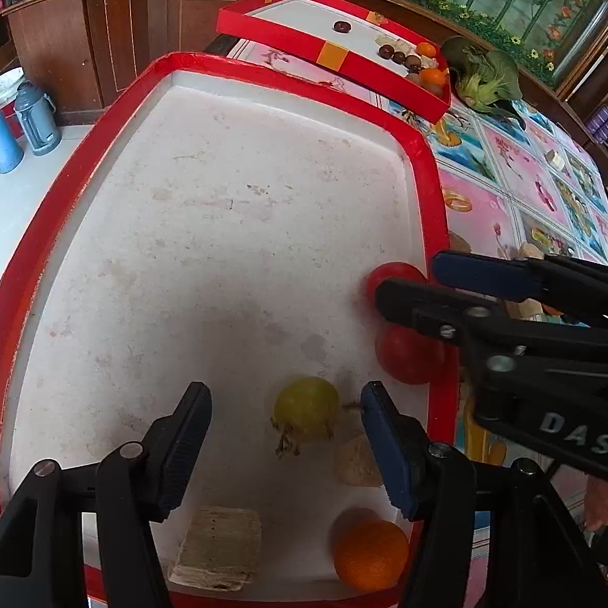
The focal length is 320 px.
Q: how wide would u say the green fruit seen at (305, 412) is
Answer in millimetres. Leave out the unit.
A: 30
